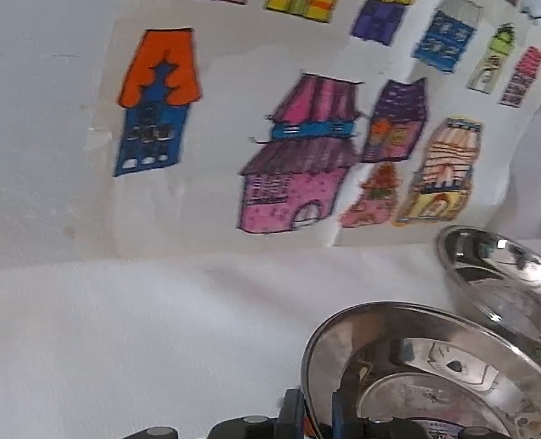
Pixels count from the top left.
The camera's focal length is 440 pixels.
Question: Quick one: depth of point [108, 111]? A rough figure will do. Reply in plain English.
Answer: Judging by eye, point [108, 111] is 21 cm from the camera.

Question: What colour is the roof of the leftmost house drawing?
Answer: The leftmost house has an orange roof.

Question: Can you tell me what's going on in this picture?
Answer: Shiny metal dishes sit on a white surface, with the dark tips of a gripper showing at the bottom edge by the nearer one. Behind them is a white backdrop decorated with colourful, hand-drawn-looking houses.

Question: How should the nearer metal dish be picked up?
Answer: Gently pinch it by the rim.

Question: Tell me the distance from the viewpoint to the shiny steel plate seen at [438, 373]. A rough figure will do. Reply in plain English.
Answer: The shiny steel plate seen at [438, 373] is at a depth of 21 cm.

